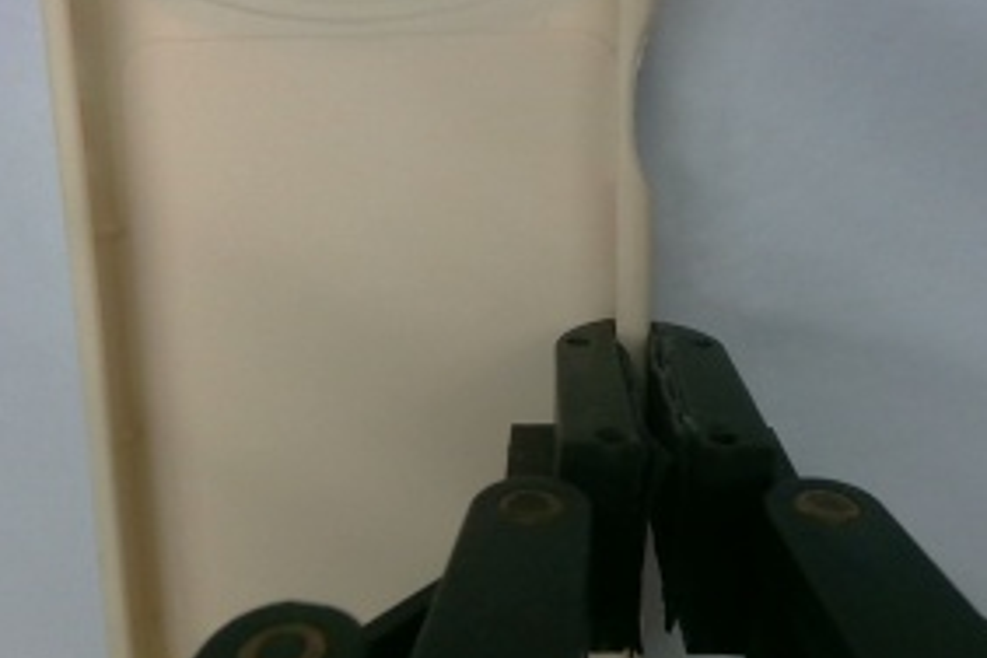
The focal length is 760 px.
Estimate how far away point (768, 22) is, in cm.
10.7
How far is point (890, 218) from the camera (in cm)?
11.0
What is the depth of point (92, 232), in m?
0.10
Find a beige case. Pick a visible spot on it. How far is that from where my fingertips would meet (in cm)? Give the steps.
Where the fingertips would meet: pixel (626, 382), depth ≈ 11.2 cm
Beige case: pixel (358, 208), depth ≈ 9.5 cm
Ahead = object depth - fingertip depth = 9.5 - 11.2 = -1.7 cm
Right of the fingertips ≈ -3.5 cm
Down from the fingertips ≈ -2.3 cm
Distance = √(ahead² + right² + down²) = √((-1.7)² + (-3.5)² + (-2.3)²) = 4.5 cm
